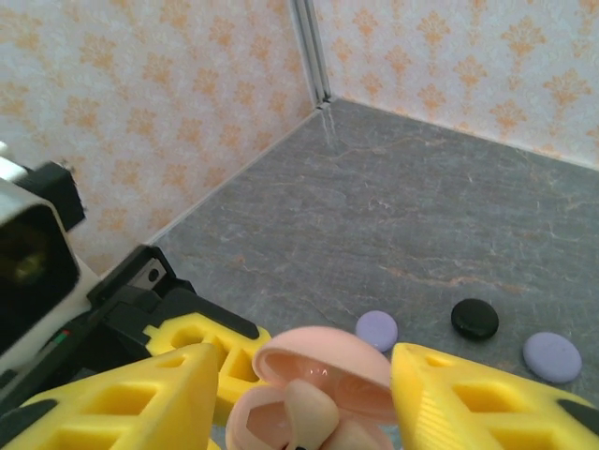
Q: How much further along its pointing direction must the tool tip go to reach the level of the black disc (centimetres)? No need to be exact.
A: 25 centimetres
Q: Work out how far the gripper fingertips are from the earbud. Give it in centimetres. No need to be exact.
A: 2 centimetres
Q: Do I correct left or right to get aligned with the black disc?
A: right
